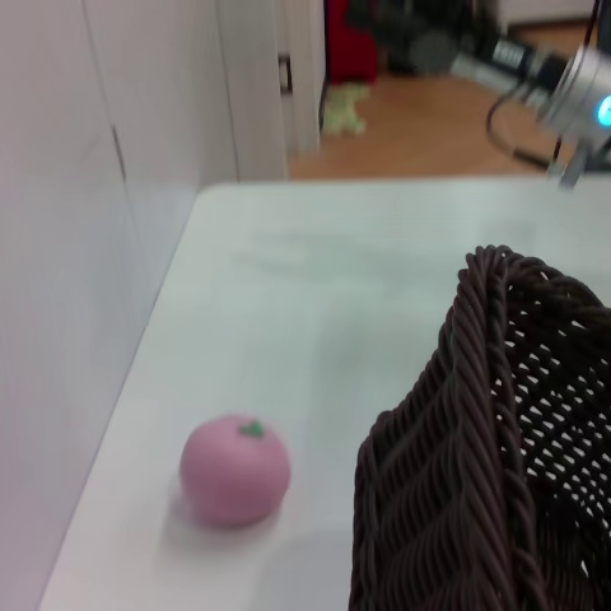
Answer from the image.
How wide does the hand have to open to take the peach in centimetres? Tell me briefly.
Somewhere near 6.3 cm.
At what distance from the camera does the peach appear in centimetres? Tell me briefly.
Maybe 43.2 cm.
